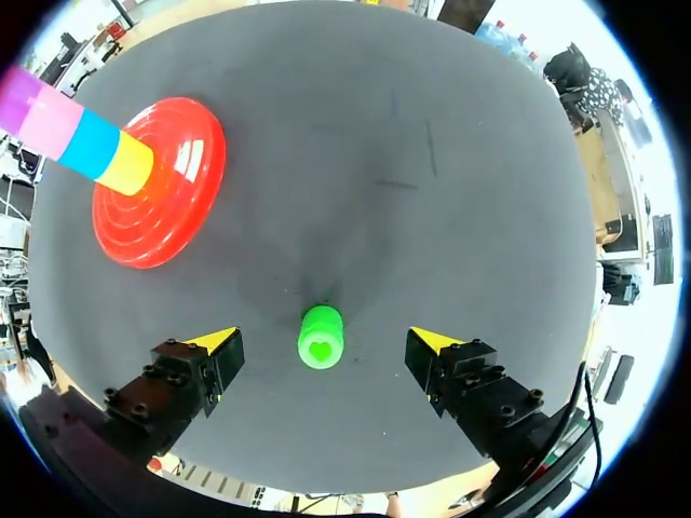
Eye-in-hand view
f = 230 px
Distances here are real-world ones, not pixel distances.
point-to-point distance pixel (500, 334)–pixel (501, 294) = 41 millimetres
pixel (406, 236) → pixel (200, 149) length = 181 millimetres
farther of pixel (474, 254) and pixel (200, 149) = Pixel (474, 254)
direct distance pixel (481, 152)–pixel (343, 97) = 146 millimetres
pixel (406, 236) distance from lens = 171 millimetres
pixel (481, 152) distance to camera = 179 millimetres
